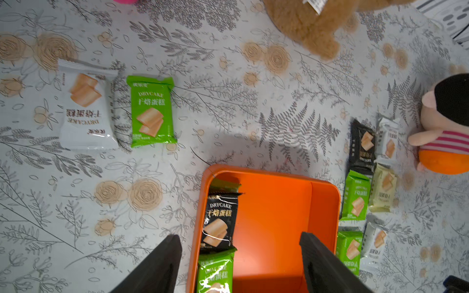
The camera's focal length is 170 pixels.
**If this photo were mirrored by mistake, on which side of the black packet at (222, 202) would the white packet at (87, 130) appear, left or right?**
right

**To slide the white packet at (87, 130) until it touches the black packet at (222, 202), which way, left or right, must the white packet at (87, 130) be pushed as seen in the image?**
right

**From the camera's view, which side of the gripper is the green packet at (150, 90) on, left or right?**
left

